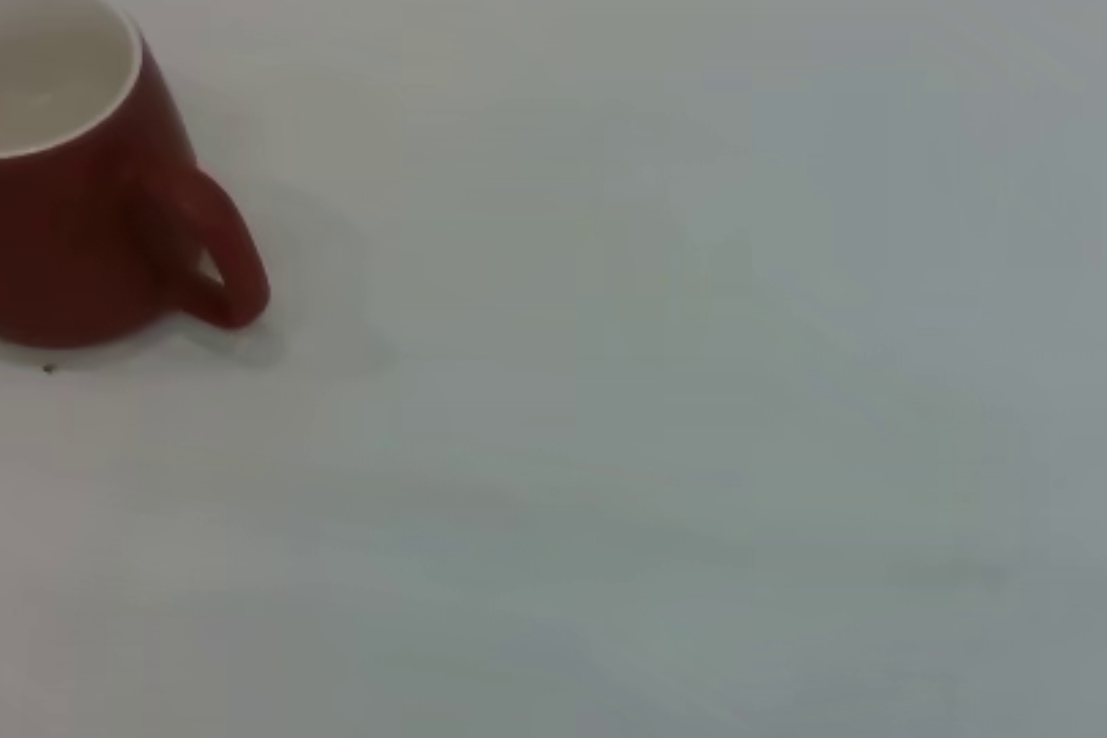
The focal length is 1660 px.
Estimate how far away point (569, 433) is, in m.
0.554
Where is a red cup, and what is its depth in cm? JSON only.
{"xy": [56, 206], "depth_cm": 50.0}
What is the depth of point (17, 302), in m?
0.528
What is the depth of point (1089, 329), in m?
0.591
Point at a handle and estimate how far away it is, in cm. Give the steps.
Pixel: (200, 211)
Endpoints: (181, 164), (232, 329)
Span in pixels = sqrt((232 - 181)**2 + (329 - 164)**2) = 173 px
Real span ~ 5.4 cm
Distance from the camera = focal length * real span / span in pixels = 1660 * 5.4 / 173 = 51.8 cm
